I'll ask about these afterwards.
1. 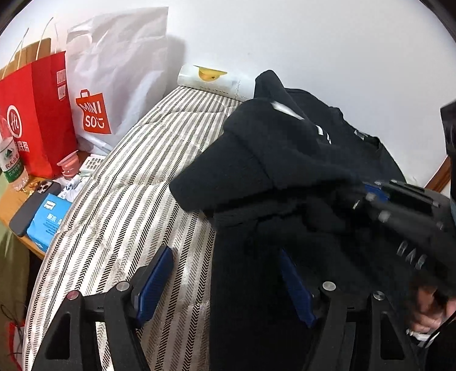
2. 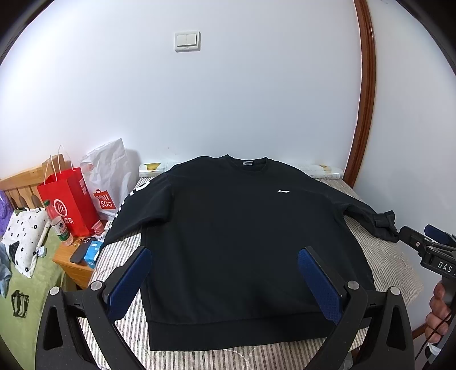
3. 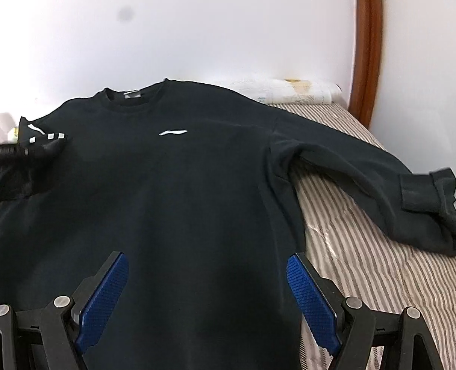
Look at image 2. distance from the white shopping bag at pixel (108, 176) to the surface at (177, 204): 31 cm
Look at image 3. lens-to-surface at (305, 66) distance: 49 cm
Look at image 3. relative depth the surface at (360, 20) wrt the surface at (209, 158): 7 cm
